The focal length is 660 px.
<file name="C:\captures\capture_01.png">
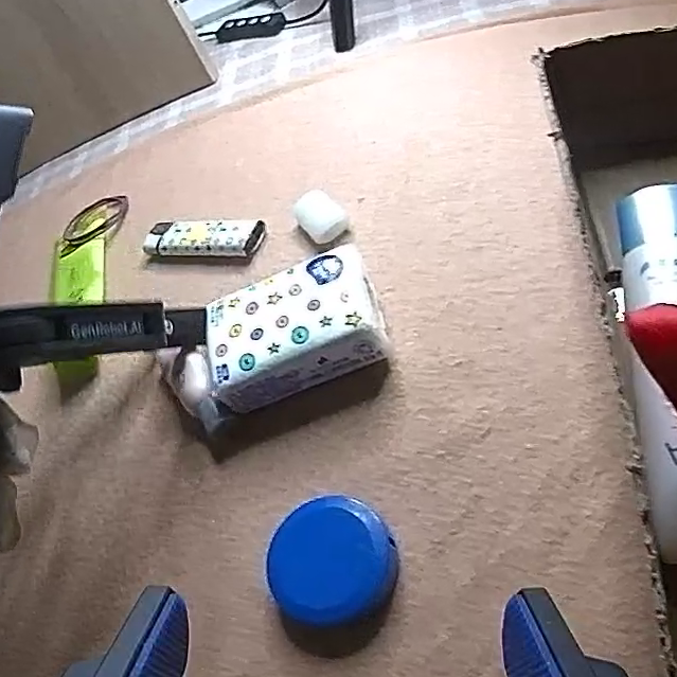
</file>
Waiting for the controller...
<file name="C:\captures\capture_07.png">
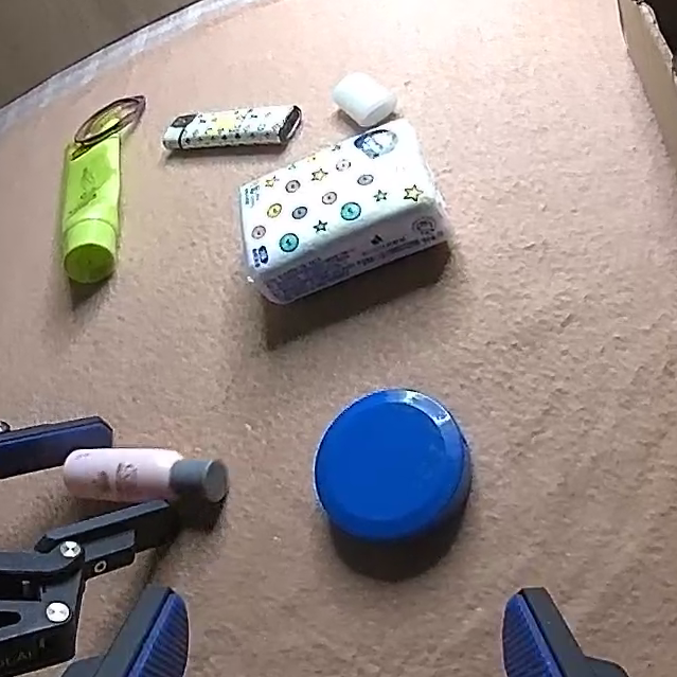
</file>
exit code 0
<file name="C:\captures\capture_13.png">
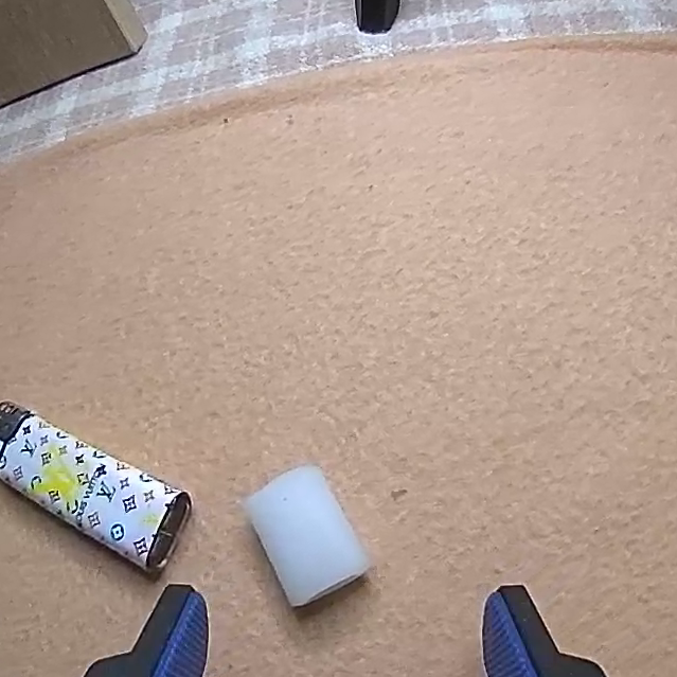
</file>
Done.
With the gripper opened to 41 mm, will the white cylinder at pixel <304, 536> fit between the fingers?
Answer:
yes
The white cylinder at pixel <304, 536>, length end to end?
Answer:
30 mm
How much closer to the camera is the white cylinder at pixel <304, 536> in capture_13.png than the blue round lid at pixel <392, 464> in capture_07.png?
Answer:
52 mm
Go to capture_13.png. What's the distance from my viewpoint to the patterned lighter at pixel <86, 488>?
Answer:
173 mm
